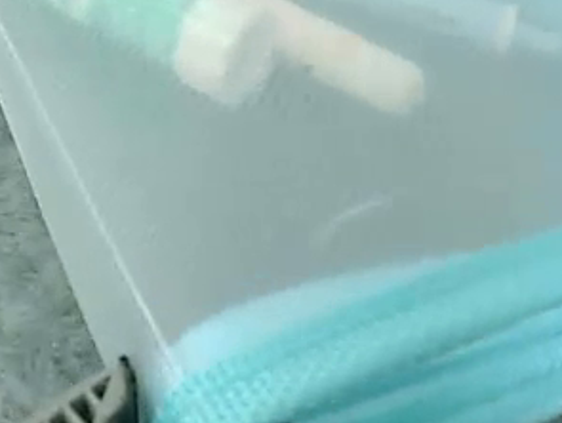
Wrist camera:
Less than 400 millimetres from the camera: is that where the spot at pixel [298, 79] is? Yes
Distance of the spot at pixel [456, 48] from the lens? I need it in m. The camera is 0.194 metres from the spot at pixel [456, 48].
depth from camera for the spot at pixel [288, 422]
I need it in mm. It's 101 millimetres away.
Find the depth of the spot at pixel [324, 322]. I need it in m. It's 0.106 metres away.
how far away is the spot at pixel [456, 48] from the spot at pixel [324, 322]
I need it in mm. Around 106 millimetres, point to point.
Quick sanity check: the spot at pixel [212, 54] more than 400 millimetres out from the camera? No
